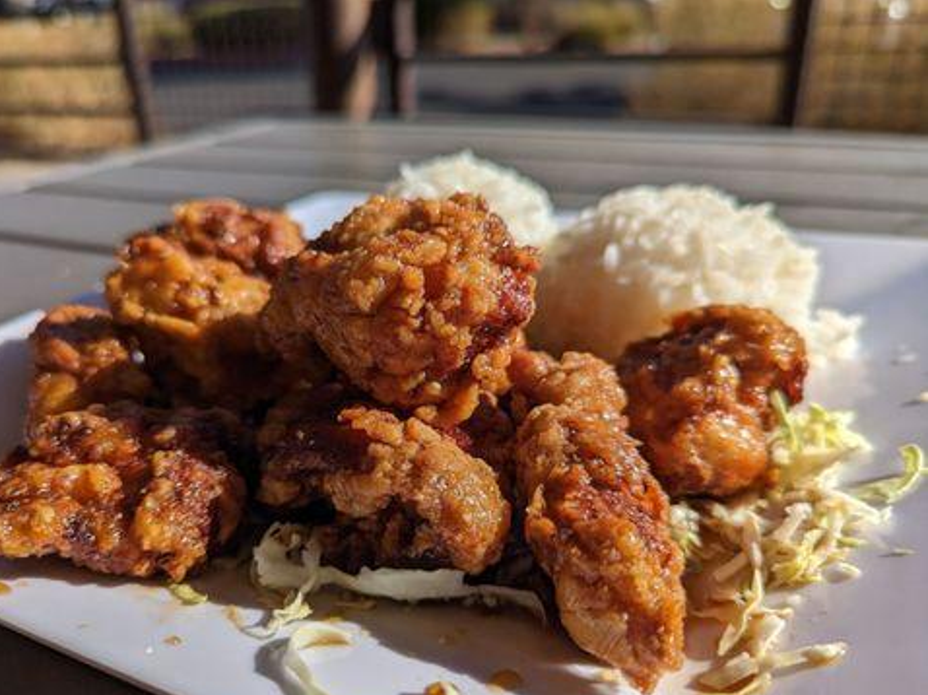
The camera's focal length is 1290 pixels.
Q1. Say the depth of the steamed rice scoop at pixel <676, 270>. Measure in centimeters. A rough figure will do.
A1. 34 cm

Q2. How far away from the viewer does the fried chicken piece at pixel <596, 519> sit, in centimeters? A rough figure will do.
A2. 24 cm

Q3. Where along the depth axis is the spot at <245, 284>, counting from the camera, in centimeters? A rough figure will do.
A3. 30 cm

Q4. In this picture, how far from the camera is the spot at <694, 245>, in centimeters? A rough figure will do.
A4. 35 cm

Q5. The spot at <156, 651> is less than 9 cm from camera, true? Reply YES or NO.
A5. NO

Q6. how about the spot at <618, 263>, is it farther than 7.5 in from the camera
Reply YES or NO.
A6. YES

